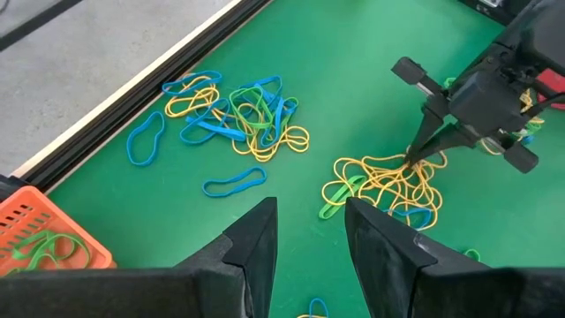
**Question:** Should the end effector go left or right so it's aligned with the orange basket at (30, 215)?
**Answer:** left

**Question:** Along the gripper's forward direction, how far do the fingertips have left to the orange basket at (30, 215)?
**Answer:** 14.5 cm

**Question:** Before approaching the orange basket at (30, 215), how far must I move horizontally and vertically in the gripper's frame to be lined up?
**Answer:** left by 26.0 cm and down by 8.8 cm

